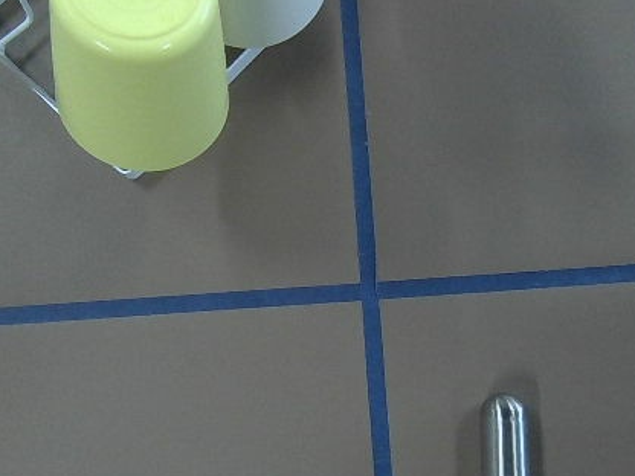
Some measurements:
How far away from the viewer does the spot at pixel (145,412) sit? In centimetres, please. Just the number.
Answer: 38.6
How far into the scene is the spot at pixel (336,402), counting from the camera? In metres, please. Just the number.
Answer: 0.383
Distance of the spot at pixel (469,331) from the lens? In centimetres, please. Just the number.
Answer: 38.6
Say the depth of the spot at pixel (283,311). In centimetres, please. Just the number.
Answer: 39.1
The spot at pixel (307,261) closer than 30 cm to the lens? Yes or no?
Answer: No
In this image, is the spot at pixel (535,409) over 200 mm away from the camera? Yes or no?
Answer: Yes
